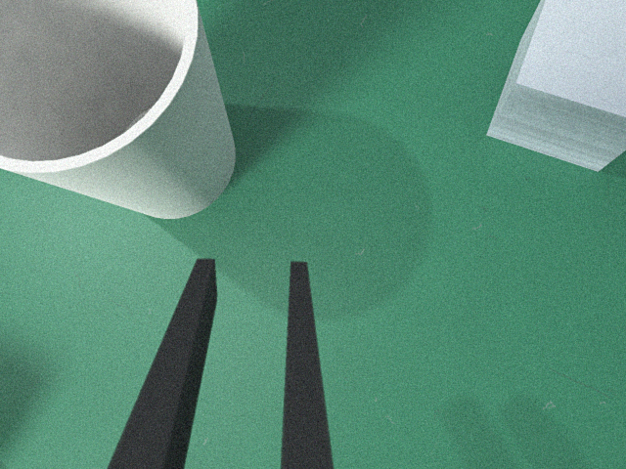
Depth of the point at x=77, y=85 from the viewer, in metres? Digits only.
0.212
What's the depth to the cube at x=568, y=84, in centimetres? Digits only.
18.9
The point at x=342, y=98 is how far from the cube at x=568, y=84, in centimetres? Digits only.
9.2
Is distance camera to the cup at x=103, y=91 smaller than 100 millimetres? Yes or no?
no
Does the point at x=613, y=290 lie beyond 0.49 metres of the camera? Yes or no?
no
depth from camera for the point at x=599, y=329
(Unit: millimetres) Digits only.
216
